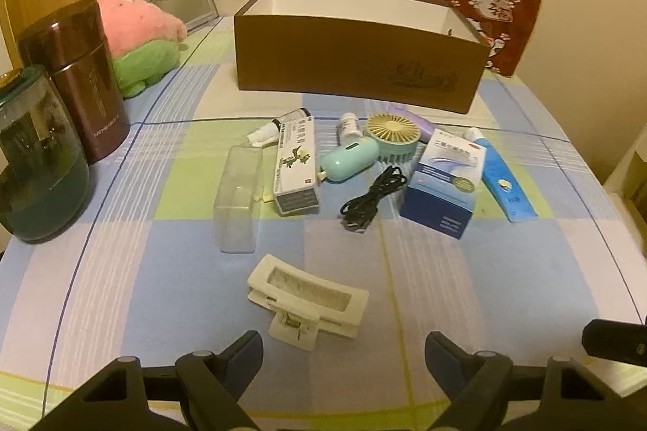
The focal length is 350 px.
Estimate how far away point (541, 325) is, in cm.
27.4
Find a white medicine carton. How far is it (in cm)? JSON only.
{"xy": [297, 163], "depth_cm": 31.3}
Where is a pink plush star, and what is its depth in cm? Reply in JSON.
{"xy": [135, 33], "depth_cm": 34.8}
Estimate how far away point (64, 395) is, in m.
0.189
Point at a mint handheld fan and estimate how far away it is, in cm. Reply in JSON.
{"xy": [377, 149], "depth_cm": 35.7}
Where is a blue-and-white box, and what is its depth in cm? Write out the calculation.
Location: (447, 184)
Edges: (413, 169), (476, 195)
Apparent size = sqrt((476 - 413)^2 + (195 - 169)^2) = 68 px
True size ≈ 6.4 cm
Depth = focal length * true size / apparent size = 350 * 6.4 / 68 = 32.9 cm
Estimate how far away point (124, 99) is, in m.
0.421
